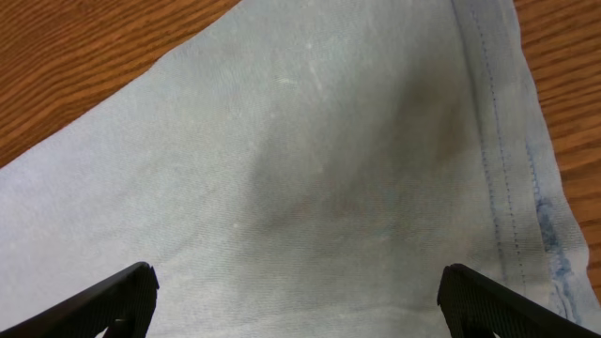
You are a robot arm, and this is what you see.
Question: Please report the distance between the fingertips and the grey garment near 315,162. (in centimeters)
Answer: 6.4 cm.

